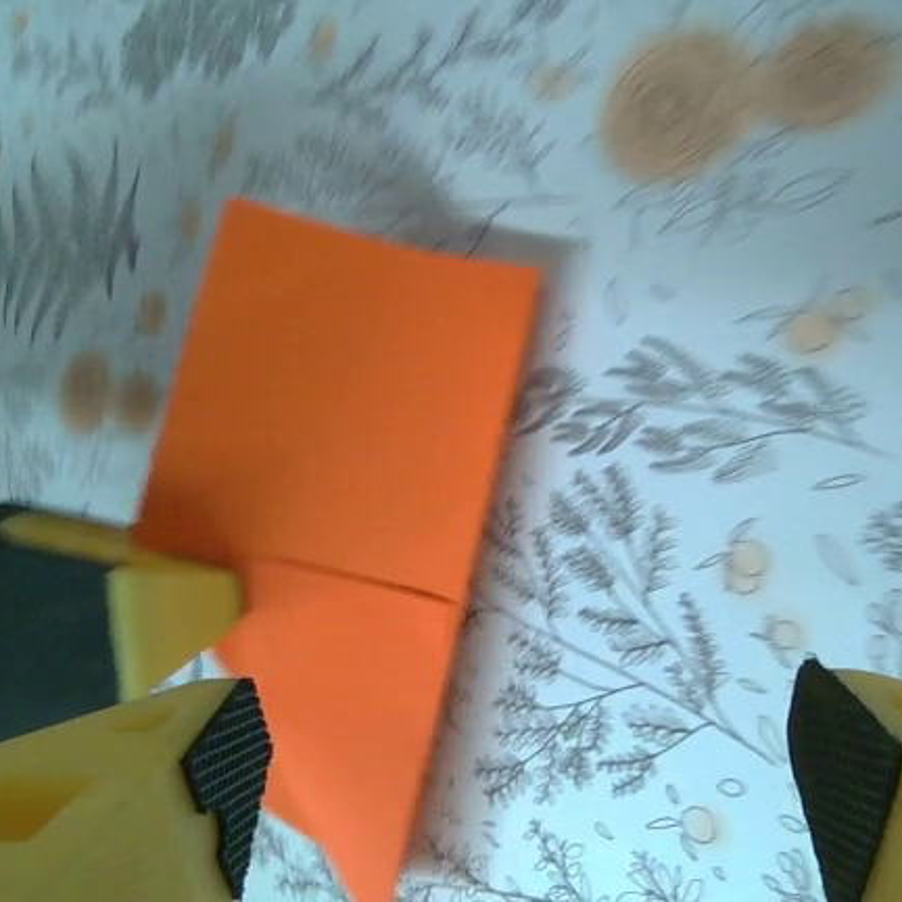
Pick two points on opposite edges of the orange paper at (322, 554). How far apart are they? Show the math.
Real size: about 10.3 cm
Edges: (141, 511), (466, 589)
Size in the image = sqrt((466 - 141)^2 + (589 - 511)^2) = 334 px
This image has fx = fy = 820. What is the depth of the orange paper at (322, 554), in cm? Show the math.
Depth = focal length * real size / size in the image = 820 * 10.3 / 334 = 25.3 cm
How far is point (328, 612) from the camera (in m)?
0.238
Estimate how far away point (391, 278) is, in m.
0.247
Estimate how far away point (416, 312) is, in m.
0.244
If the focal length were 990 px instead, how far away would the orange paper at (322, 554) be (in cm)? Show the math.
Depth = focal length * real size / size in the image = 990 * 10.3 / 334 = 30.5 cm
